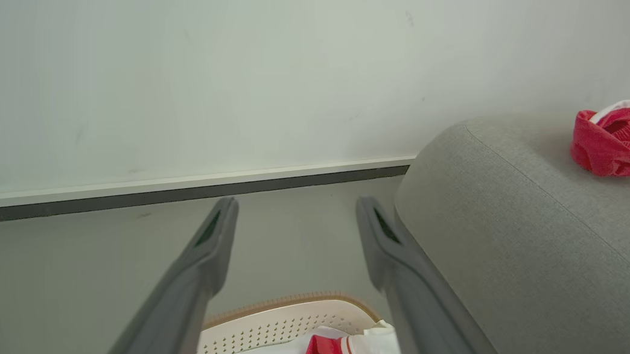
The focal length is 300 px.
The distance from the camera to the spot at pixel (178, 49) is 48 cm.
Comparing the spot at pixel (618, 152) and the spot at pixel (492, 51), the more distant object is the spot at pixel (492, 51).
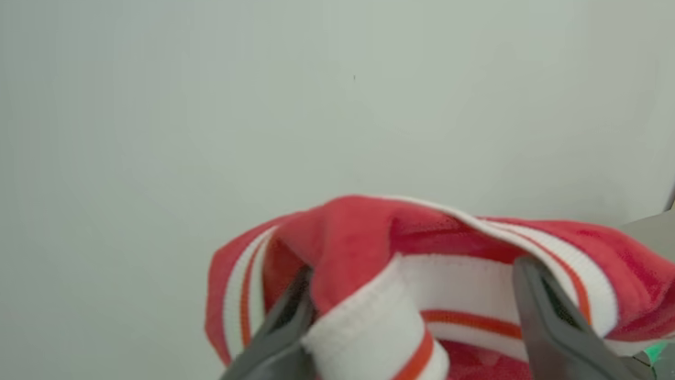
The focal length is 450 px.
The distance from the camera to the spot at pixel (311, 16) is 65 cm.
Comparing the spot at pixel (65, 147) and the spot at pixel (560, 38), the more distant object is the spot at pixel (560, 38).
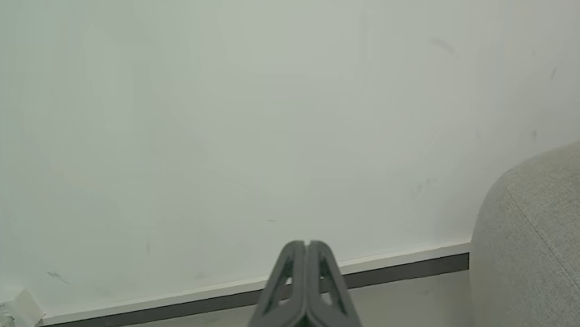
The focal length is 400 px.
The distance from the camera to the spot at pixel (459, 80) is 62 cm.
